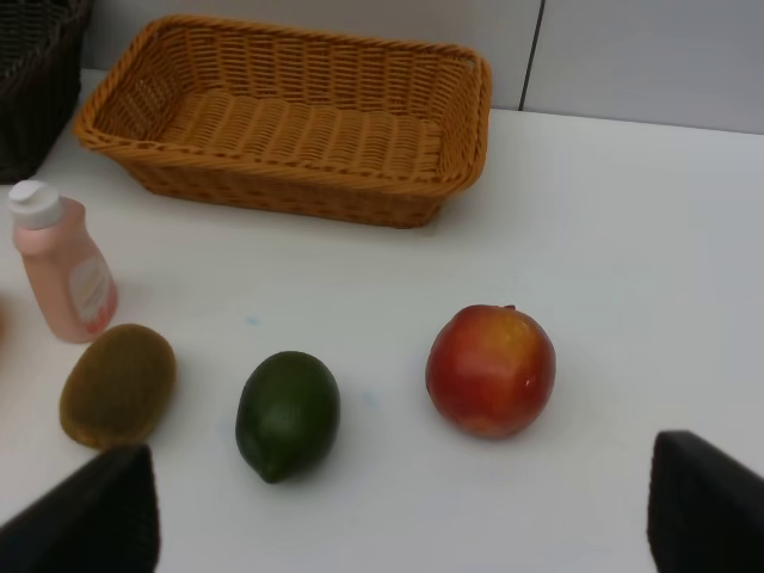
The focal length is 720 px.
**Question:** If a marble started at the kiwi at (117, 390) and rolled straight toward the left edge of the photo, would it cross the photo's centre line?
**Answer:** no

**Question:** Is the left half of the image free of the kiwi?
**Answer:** no

